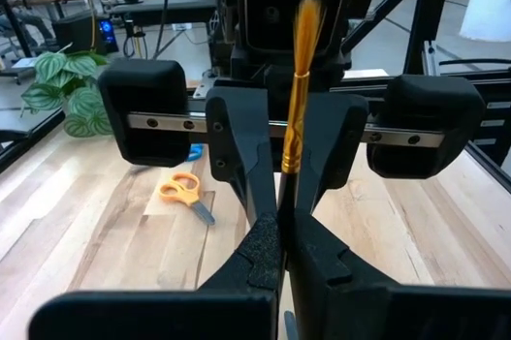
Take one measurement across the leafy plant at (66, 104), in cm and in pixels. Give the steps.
Real size ≈ 14.5 cm
Edges: (63, 53), (68, 133)
Apparent size = √((68 − 63)² + (133 − 53)²) = 80 px
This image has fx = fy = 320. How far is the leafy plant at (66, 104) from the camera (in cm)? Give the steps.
Distance = focal length × real size ÷ apparent size = 320 × 14.5 ÷ 80 = 58.0 cm
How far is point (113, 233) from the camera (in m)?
0.368
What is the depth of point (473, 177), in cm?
40.2
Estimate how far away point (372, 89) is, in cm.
62.4
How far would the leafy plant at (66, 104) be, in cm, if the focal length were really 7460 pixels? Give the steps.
Distance = focal length × real size ÷ apparent size = 7460 × 14.5 ÷ 80 = 1352.1 cm
